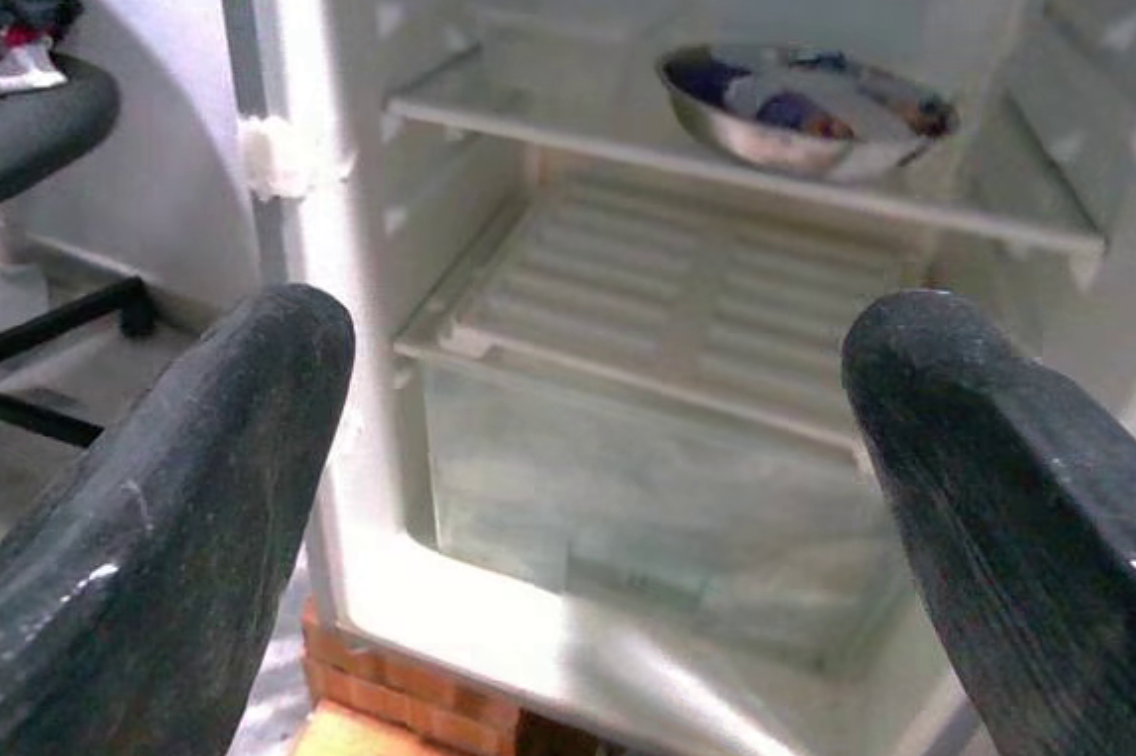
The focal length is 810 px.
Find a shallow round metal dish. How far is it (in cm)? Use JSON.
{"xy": [696, 74], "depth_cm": 45.0}
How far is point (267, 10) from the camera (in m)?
0.357
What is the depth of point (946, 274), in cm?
60.3
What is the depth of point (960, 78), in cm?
58.2
